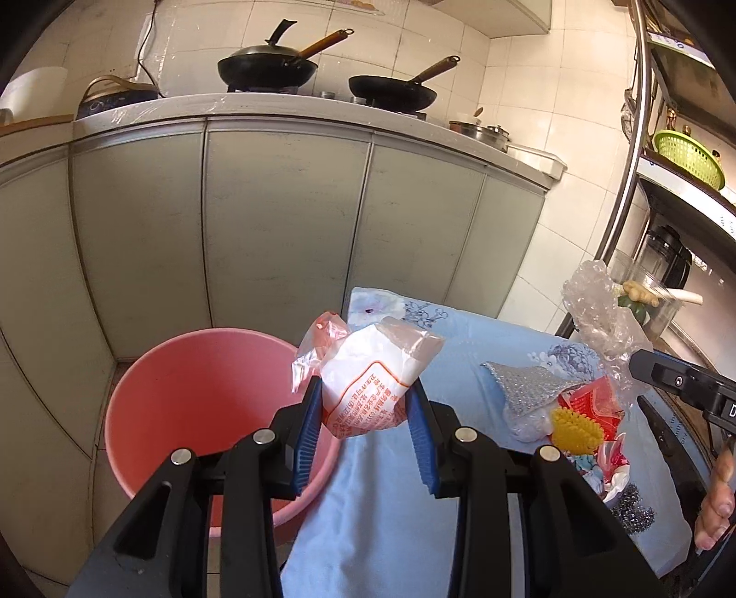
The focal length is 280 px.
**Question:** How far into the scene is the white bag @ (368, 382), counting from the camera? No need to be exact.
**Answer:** Close to 10 centimeters.

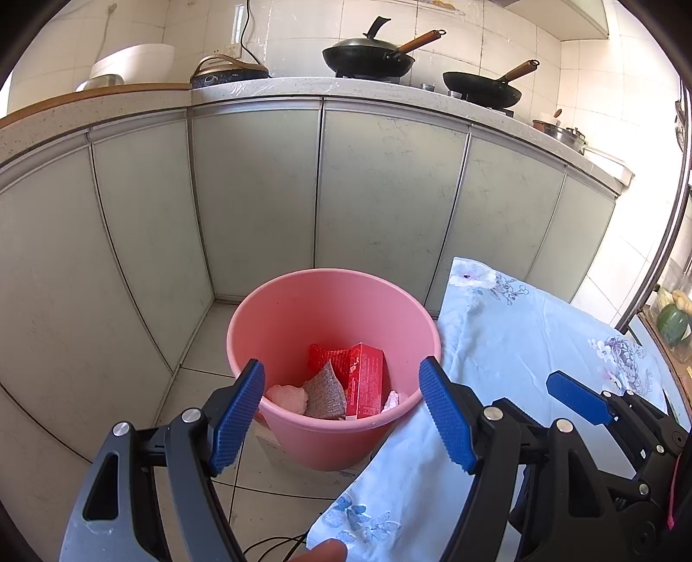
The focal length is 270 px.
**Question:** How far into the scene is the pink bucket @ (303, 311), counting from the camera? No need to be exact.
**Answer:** Close to 37 centimeters.

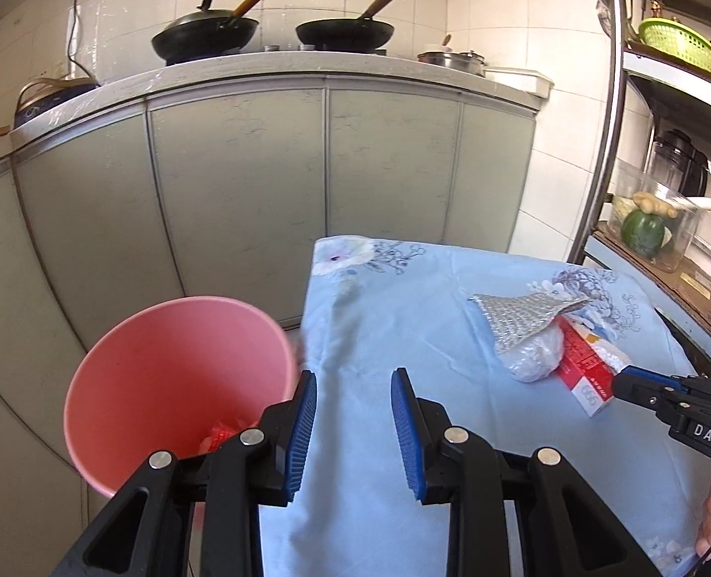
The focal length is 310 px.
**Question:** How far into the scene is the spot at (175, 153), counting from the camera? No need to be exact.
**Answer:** Close to 53 centimeters.

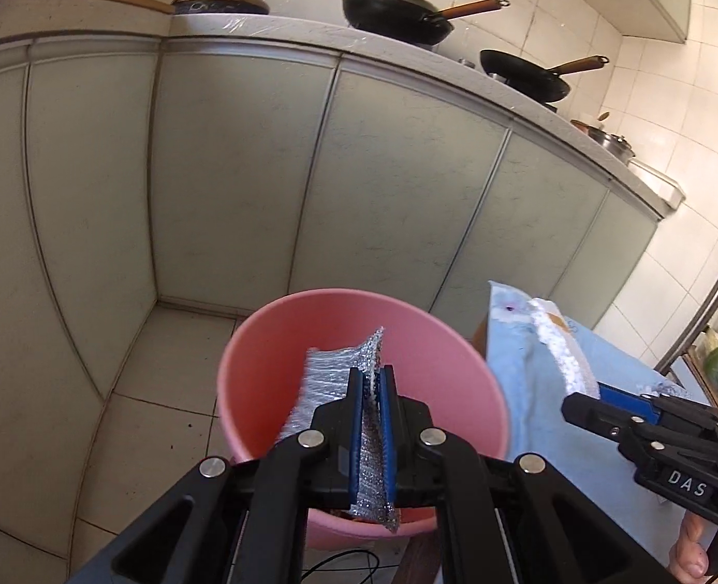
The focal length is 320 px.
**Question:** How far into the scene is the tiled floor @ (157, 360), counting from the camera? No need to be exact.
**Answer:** Close to 67 centimeters.

